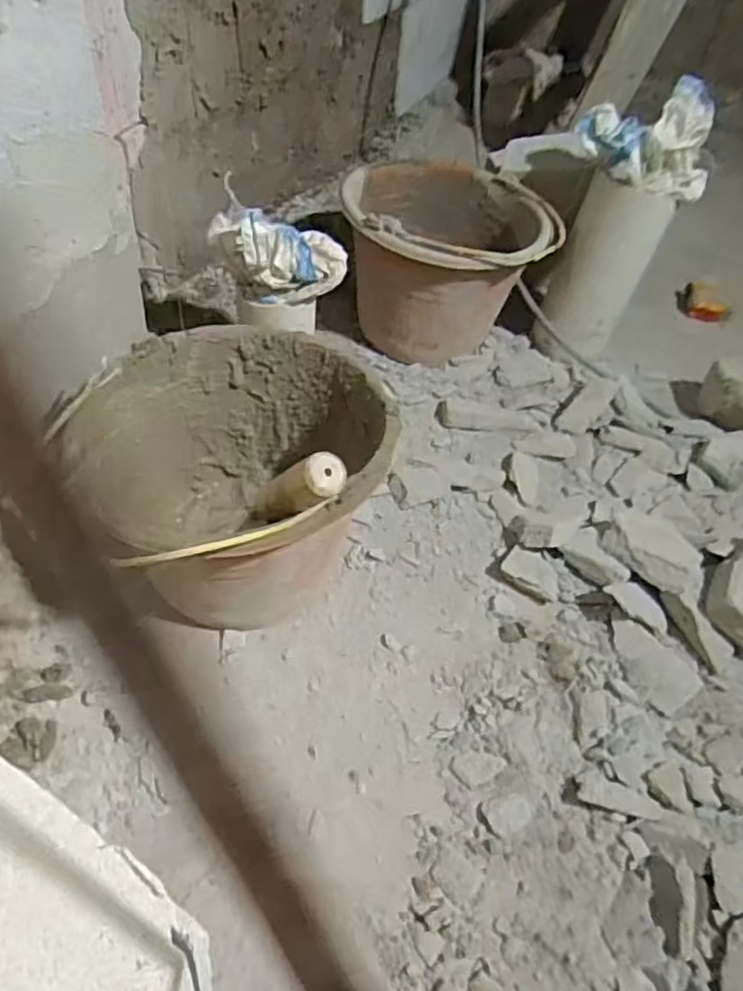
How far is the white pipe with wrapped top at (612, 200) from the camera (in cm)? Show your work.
Opposite edges: (698, 78), (543, 351)
Real size: about 42.8 cm
Size in pixels = sqrt((698 - 543)^2 + (351 - 78)^2) = 314 px
Focal length: about 700 px
Depth = focal length * real size / size in pixels = 700 * 42.8 / 314 = 95.4 cm
